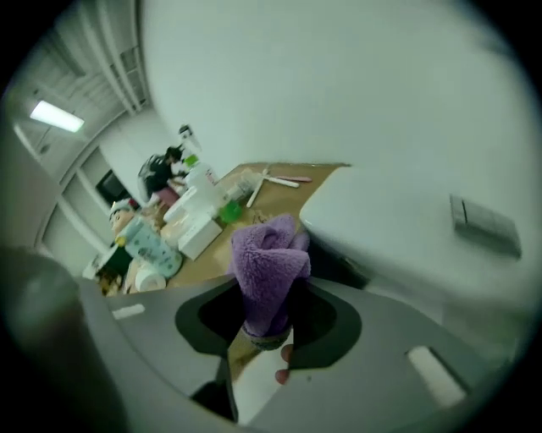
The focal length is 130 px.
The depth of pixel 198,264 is 26.8 cm.
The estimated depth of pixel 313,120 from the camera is 27.5 cm.
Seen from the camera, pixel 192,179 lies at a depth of 25.2 cm.
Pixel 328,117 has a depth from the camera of 24.3 cm.
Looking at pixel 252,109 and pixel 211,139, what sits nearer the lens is pixel 252,109.
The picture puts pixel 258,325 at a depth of 8.0 cm.
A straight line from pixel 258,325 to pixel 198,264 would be 25.1 cm long.
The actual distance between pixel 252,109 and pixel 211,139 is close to 58.3 cm.
